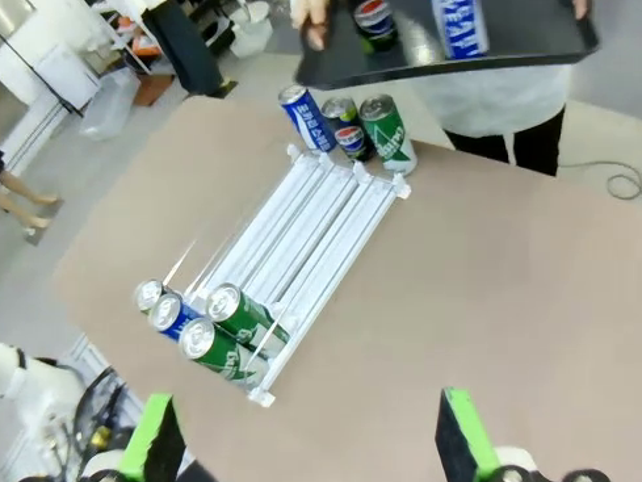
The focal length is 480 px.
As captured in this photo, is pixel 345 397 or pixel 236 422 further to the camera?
pixel 236 422

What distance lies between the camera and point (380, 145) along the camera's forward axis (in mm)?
677

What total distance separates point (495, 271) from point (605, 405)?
0.730 ft

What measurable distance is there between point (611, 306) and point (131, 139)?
314.0cm

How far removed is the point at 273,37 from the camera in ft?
9.68

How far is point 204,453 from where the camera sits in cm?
61.3

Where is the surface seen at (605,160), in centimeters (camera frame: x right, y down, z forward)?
(107.5, -30.6, 156.4)

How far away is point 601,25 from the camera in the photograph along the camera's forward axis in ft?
6.31

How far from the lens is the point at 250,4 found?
3104 mm

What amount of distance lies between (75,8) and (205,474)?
14.542 feet

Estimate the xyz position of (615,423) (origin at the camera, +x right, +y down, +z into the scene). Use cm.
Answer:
(32.4, 20.0, 42.8)

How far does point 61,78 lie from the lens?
3525mm

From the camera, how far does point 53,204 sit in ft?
10.20

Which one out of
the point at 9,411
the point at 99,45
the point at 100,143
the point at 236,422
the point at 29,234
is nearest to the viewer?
the point at 236,422

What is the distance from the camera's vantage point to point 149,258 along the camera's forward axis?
87.9 centimetres

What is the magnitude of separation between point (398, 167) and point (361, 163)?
0.201ft

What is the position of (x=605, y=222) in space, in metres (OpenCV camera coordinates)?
(0.375, -0.025, 0.551)

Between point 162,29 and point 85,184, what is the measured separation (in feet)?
4.46

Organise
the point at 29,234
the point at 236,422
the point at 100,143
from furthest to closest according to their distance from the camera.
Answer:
the point at 100,143, the point at 29,234, the point at 236,422

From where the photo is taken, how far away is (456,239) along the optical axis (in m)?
0.63

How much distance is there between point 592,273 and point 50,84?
422.5 cm

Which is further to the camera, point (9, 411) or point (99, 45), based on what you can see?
point (99, 45)

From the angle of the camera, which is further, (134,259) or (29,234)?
(29,234)
